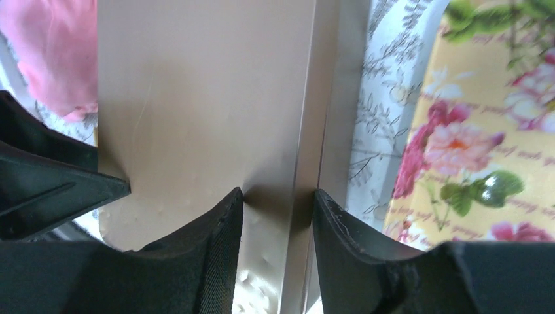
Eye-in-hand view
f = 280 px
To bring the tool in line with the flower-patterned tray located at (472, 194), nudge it right.
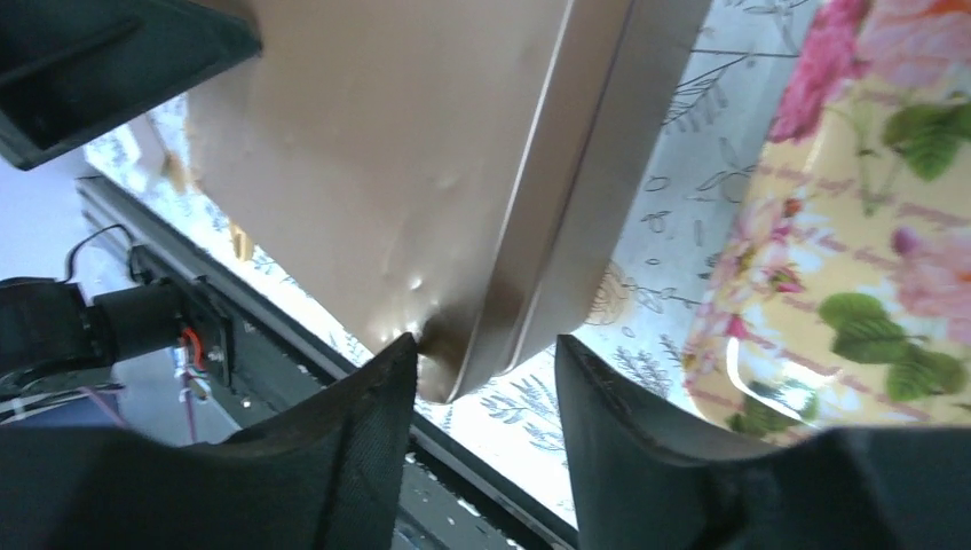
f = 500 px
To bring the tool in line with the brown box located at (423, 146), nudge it left.
